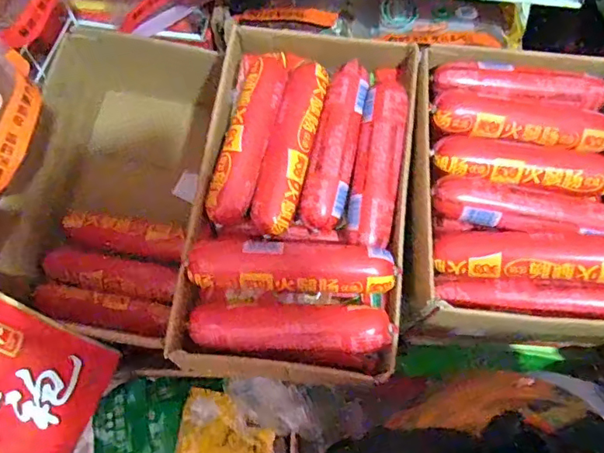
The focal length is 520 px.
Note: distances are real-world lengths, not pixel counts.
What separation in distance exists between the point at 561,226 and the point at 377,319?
0.188 metres

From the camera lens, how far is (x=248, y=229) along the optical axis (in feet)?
1.661

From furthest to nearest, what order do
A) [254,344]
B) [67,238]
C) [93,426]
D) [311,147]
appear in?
[93,426], [67,238], [311,147], [254,344]

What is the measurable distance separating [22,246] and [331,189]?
35.4 centimetres

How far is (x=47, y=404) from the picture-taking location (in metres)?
0.499

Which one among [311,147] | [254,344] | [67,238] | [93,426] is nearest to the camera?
[254,344]

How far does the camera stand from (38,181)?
60.1 centimetres

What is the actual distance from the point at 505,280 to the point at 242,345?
0.818 ft

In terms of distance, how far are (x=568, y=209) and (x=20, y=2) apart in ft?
1.725

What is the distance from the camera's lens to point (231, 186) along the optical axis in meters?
0.505

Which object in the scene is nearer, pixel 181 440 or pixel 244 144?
pixel 244 144

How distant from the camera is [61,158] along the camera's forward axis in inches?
25.02

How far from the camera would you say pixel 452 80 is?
0.519m

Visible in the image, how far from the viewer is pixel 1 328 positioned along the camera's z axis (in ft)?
1.540

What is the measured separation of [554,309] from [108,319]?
47.0cm

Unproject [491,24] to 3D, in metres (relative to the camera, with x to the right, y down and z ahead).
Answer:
(0.234, -0.249, 0.640)

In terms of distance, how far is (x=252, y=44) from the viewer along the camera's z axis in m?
0.558

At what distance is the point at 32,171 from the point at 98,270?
0.135 m

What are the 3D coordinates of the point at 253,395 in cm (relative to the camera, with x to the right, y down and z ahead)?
(-6.4, 22.1, 68.1)

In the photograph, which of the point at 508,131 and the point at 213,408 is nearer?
the point at 508,131

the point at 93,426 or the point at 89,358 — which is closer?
the point at 89,358

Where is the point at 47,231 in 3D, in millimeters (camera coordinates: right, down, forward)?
(-300, 6, 614)

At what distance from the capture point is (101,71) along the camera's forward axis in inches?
25.80
